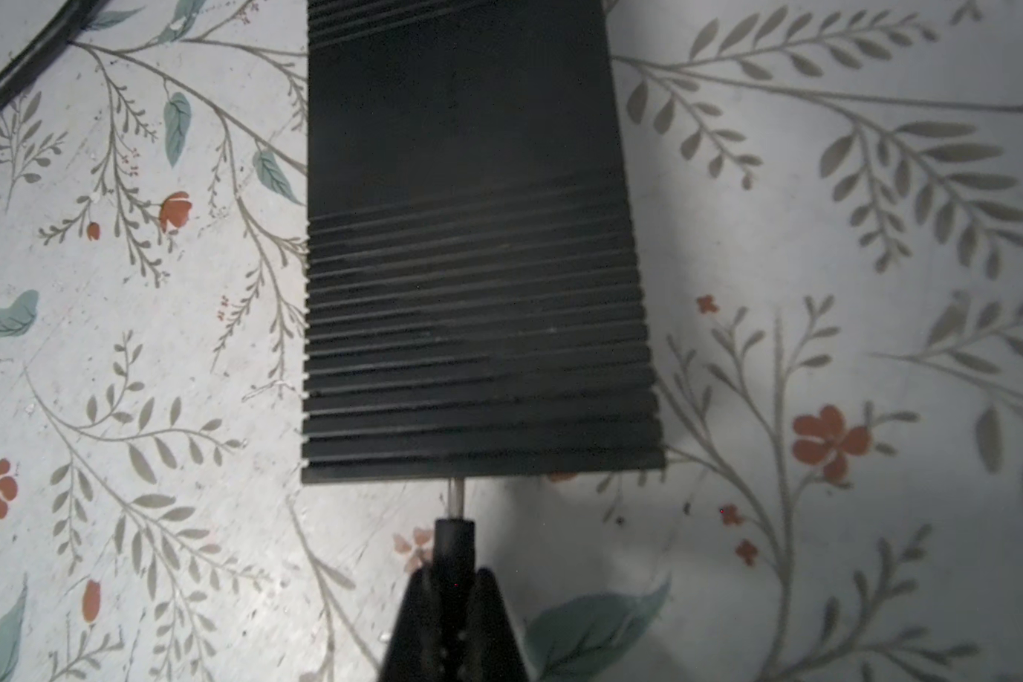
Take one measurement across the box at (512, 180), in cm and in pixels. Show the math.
Real size ≈ 6.4 cm
Endpoints: (307, 180), (625, 180)
Size in the image = 625 − 307 = 318 px
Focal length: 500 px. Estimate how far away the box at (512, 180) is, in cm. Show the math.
Distance from the camera = focal length × real size ÷ size in the image = 500 × 6.4 ÷ 318 = 10.1 cm
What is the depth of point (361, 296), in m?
0.098
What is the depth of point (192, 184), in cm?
15.0
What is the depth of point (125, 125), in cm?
16.2
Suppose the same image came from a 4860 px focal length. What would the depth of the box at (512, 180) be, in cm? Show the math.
Distance from the camera = focal length × real size ÷ size in the image = 4860 × 6.4 ÷ 318 = 97.8 cm
